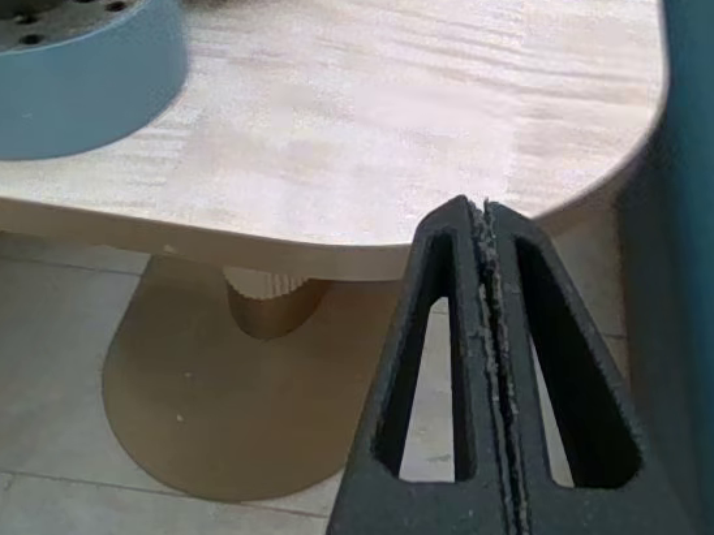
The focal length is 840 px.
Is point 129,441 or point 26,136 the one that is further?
point 129,441

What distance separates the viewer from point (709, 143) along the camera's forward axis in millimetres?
807

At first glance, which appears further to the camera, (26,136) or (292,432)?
(292,432)

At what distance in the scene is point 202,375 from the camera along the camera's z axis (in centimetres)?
111.3

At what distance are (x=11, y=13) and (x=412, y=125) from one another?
155 millimetres

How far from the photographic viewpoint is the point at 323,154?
327 millimetres

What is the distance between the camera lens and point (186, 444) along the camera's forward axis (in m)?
1.050

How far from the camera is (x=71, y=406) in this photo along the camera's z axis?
42.90 inches

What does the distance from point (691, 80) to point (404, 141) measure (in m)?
0.655

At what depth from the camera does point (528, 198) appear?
318mm

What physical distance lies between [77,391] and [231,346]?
20.2 cm

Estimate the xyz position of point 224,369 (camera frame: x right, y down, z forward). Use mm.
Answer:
(-173, 133, 1118)

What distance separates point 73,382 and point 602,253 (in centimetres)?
76.0

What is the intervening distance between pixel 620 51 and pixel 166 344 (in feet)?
2.924

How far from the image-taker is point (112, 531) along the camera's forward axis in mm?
980

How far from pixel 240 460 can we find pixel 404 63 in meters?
0.768

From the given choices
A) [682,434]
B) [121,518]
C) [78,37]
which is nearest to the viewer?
[78,37]

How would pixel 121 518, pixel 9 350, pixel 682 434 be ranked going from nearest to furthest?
pixel 682 434, pixel 121 518, pixel 9 350

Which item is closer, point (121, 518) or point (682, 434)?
point (682, 434)

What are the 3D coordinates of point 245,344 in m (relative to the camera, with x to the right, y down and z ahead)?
(-0.149, 0.103, 1.146)

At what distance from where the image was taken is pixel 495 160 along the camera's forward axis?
320 mm

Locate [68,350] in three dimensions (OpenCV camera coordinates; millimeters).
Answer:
(-384, 111, 1143)

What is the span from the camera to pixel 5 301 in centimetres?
120.1
